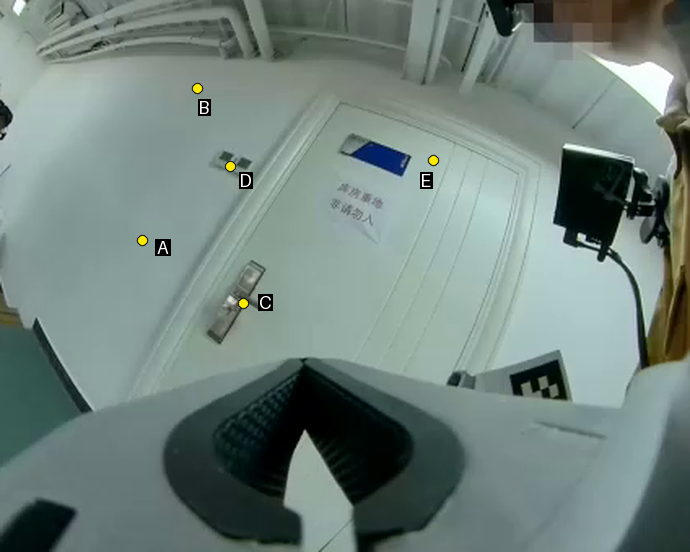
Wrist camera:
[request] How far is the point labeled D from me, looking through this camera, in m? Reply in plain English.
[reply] The point labeled D appears at a camera distance of 0.942 m.
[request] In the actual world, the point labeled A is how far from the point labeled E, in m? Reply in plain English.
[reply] The estimated distance from the point labeled E to the point labeled A is 1.351 m.
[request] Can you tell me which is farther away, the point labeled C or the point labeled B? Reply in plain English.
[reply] Of the point labeled C and the point labeled B, the one farther from the camera is the point labeled B.
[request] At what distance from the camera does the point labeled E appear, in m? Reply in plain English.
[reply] Relative to the camera, the point labeled E sits at a depth of 0.976 m.
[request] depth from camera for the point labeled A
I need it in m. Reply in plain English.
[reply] The point labeled A lies at roughly 0.871 m from the camera.
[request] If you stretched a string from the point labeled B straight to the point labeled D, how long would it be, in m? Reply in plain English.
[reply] The point labeled B and the point labeled D are 0.735 m apart.
